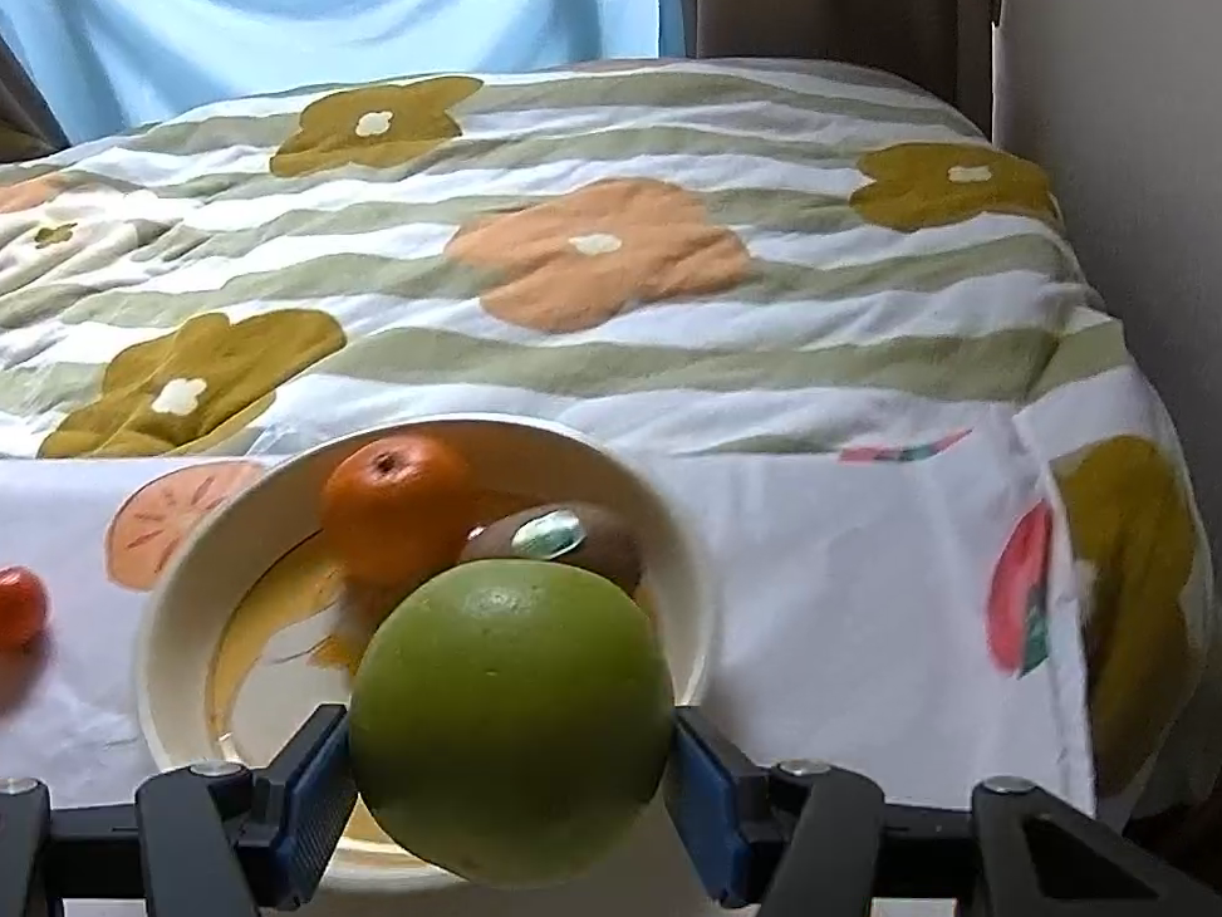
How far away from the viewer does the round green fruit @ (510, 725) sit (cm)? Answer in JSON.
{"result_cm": 11.6}
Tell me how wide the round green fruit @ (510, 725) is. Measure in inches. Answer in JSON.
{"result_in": 1.7}
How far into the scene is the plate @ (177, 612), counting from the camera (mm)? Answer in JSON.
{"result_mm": 330}
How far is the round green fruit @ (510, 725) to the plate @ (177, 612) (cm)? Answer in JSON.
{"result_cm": 24.6}
